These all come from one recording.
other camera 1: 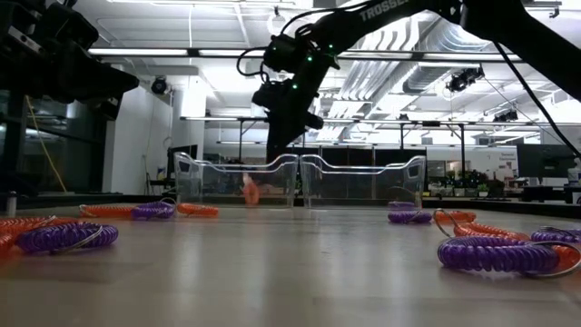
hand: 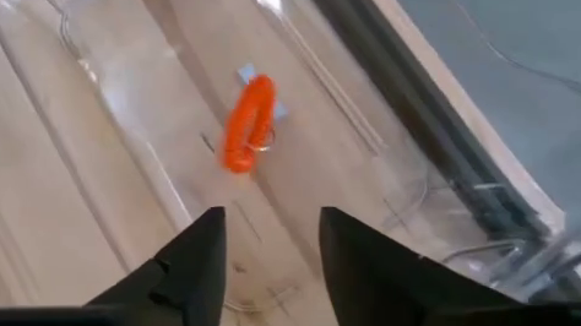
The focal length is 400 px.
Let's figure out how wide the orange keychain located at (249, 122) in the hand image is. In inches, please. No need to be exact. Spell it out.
One inch
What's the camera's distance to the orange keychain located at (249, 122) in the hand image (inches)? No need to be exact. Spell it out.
Nine inches
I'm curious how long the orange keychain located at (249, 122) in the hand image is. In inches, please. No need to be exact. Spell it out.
Two inches
